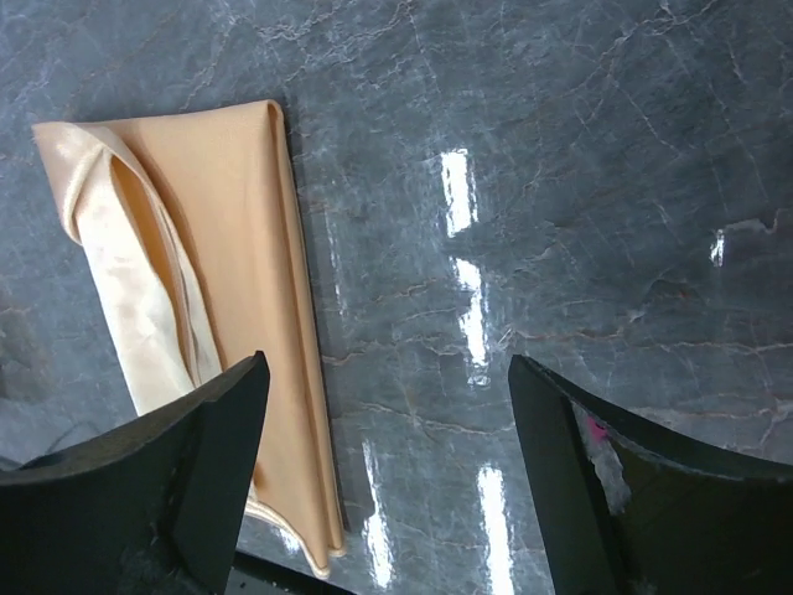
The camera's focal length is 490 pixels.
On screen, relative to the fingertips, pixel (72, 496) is lower.
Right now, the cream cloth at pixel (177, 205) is 166 millimetres from the gripper tips.
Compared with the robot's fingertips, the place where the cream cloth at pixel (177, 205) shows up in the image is higher.
